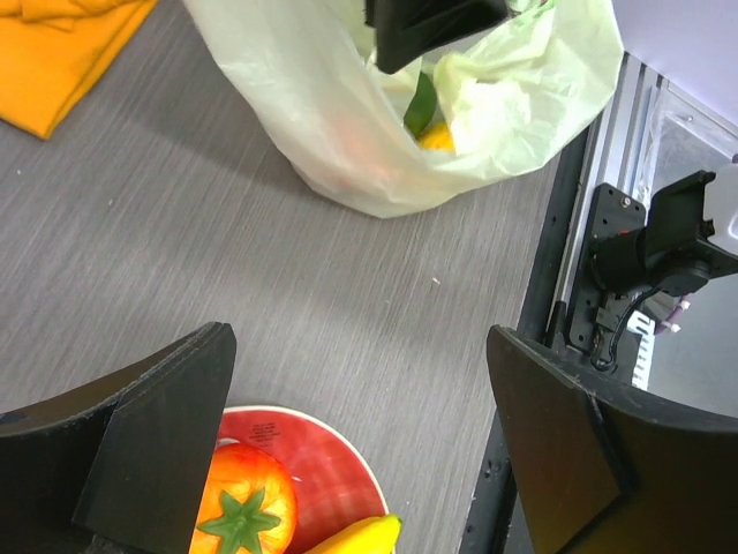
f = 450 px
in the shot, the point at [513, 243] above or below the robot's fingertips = above
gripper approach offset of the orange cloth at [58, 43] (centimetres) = 27.9
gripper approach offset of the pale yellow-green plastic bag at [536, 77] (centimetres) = 25.8
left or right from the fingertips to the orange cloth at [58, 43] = left
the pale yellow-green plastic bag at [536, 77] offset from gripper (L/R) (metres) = right by 0.134
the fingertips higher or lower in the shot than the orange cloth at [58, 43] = lower
